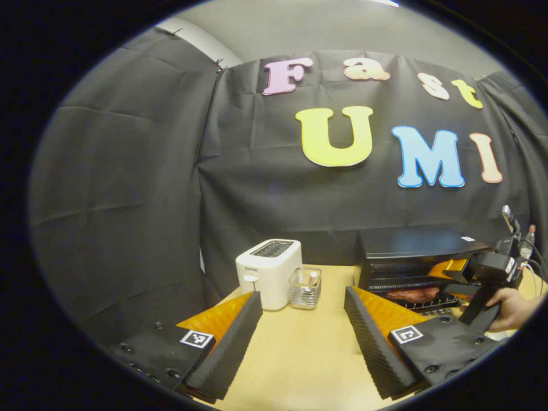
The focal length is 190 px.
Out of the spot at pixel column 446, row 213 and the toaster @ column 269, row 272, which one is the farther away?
the spot at pixel column 446, row 213
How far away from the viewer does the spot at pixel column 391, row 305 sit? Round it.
~9 cm
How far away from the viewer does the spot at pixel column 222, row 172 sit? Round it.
~82 cm
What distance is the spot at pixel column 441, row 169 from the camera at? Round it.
~55 cm
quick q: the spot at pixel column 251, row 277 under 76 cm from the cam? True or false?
true
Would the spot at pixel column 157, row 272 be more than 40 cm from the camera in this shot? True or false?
true
